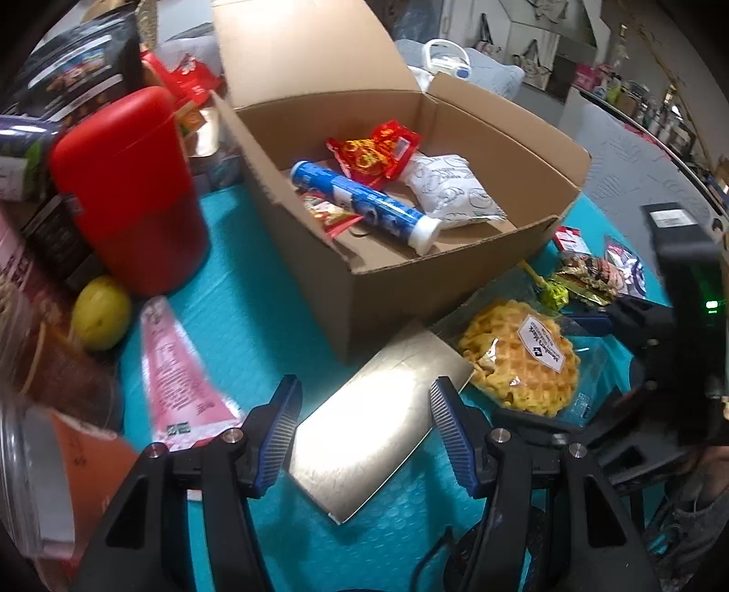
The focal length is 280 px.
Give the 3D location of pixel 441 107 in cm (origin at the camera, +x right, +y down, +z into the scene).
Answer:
(9.5, -24.4, 26.6)

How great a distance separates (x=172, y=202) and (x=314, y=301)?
0.124 metres

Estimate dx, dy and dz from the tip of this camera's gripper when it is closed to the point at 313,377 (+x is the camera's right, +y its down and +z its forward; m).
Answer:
(-0.030, 0.007, 0.033)

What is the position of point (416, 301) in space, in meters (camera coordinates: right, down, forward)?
(0.026, -0.003, 0.136)

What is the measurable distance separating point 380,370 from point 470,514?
0.340 ft

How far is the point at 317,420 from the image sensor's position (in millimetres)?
114

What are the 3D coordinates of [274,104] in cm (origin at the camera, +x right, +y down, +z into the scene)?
(-8.6, -19.8, 21.0)

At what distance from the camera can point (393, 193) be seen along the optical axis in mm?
267

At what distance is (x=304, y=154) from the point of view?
27.5 cm

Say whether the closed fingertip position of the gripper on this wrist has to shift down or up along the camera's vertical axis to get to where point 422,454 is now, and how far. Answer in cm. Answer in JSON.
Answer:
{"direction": "down", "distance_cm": 4.7}

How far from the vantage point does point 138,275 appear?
159 millimetres

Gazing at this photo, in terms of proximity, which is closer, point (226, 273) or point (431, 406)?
point (431, 406)

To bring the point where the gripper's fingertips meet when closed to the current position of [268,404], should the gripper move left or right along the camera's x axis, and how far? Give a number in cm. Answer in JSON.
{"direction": "left", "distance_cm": 3.4}

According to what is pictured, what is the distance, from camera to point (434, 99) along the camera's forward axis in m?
0.266

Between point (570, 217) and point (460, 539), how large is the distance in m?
0.394

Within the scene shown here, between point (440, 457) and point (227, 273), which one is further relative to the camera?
point (227, 273)

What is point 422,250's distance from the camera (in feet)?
0.686

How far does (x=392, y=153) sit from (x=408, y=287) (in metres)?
0.197

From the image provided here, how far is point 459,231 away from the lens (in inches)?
9.64

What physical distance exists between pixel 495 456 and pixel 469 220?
21.0cm

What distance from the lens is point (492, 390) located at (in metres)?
0.145

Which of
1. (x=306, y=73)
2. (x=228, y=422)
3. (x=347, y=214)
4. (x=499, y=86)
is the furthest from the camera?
(x=499, y=86)

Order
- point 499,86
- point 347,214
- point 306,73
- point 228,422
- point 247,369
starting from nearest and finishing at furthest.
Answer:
point 228,422 → point 247,369 → point 347,214 → point 306,73 → point 499,86

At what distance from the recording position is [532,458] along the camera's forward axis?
0.200 ft

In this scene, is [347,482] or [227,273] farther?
[227,273]

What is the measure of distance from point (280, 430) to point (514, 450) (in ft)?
0.248

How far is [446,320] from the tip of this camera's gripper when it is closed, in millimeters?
72
